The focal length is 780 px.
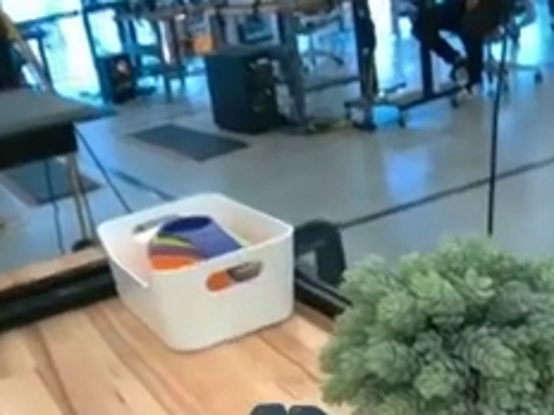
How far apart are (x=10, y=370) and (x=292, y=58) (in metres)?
4.871

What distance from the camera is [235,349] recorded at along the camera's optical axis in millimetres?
672

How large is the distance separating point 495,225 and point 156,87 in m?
3.661

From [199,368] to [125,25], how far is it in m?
5.309

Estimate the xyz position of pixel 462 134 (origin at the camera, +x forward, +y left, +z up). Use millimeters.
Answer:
(4810, -1099, 422)

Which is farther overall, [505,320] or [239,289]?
[239,289]

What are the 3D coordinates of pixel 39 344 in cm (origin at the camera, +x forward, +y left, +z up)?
(73.4, 23.4, -13.5)

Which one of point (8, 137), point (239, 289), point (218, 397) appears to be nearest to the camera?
point (218, 397)

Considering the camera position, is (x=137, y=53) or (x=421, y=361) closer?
(x=421, y=361)

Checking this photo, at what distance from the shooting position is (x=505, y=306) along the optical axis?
16.76 inches

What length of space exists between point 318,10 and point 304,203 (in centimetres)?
180.8

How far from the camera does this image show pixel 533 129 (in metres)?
4.701

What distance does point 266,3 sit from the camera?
527.2 cm

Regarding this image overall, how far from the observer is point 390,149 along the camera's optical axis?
4745 mm

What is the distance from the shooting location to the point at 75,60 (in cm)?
566.3

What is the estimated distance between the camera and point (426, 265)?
0.441 m

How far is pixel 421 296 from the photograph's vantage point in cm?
41.4

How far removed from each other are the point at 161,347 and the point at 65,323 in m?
0.133

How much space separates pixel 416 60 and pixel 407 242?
2578mm

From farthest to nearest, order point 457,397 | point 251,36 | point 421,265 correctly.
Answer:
1. point 251,36
2. point 421,265
3. point 457,397

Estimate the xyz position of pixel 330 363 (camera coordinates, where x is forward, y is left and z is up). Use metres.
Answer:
(0.460, -0.032, -0.094)

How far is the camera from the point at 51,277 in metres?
0.847

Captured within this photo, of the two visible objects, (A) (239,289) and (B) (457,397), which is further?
(A) (239,289)
